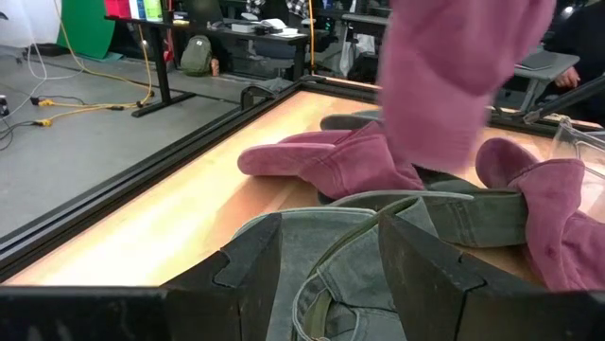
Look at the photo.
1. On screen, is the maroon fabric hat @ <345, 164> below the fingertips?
nope
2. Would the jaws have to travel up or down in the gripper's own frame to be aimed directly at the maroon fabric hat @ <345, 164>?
down
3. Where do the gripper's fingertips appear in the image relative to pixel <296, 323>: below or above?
above
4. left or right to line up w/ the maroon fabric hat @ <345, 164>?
right
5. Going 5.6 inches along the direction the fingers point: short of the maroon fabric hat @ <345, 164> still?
yep
